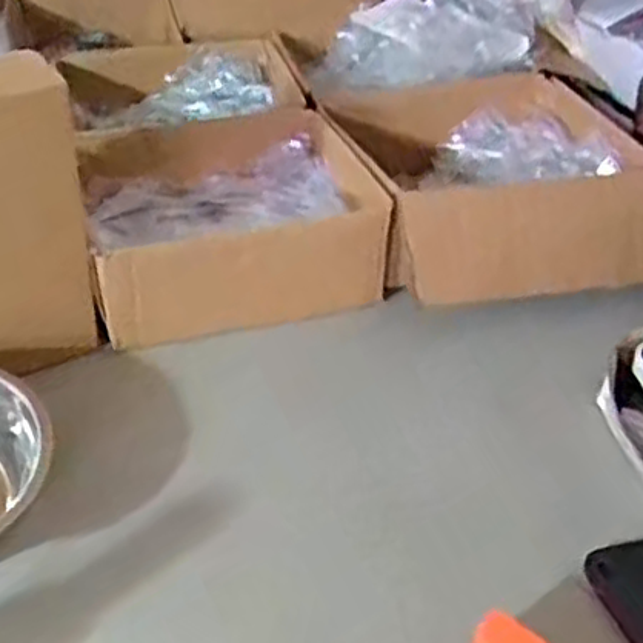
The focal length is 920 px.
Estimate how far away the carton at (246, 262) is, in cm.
109.1
